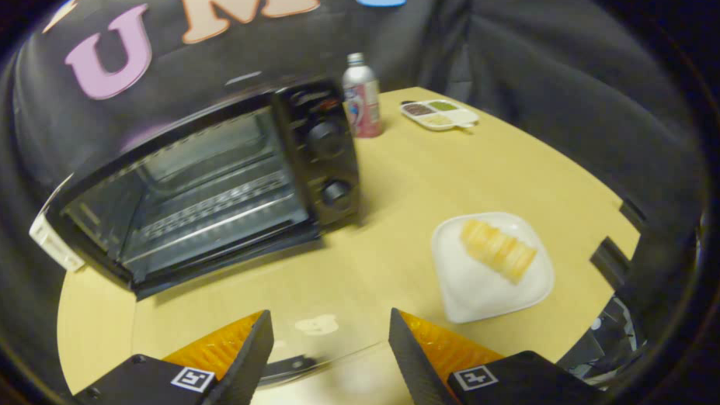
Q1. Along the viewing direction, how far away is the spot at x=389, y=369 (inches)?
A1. That's 6.6 in.

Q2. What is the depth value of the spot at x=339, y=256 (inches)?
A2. 11.3 in, roughly.

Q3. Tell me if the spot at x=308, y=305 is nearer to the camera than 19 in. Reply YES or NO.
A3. YES

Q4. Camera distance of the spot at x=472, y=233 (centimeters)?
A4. Around 26.9 cm.

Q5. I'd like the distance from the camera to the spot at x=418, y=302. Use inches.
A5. The spot at x=418, y=302 sits about 8.9 in away.

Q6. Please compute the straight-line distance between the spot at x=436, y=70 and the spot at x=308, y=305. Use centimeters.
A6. Around 88.2 cm, point to point.

